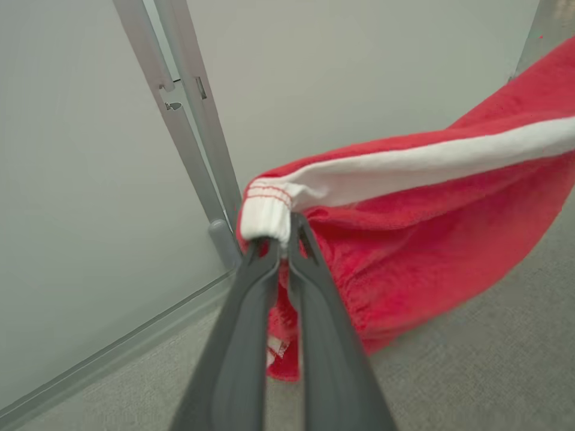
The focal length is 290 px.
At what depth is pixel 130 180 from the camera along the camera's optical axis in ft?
1.385

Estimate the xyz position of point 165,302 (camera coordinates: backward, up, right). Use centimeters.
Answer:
(-59.7, -18.1, -25.4)

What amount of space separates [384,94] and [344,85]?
10.9cm

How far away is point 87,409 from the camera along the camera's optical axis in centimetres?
25.7

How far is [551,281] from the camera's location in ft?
0.937

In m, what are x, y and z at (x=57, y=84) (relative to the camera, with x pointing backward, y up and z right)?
(-0.315, 0.154, -0.268)

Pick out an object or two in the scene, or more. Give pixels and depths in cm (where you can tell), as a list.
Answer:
- red garment (429, 239)
- wall posts (184, 132): 42.6 cm

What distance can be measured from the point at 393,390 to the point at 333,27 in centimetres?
48.8

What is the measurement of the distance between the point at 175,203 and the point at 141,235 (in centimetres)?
8.1

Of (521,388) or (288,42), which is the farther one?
(288,42)

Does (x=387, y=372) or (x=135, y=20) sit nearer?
(x=387, y=372)

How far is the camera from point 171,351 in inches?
11.84

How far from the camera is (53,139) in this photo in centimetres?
34.3

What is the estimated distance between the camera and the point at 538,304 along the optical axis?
269 millimetres

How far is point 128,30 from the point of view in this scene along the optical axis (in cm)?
32.2

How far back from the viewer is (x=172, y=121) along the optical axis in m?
0.408

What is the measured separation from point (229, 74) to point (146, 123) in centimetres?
13.8
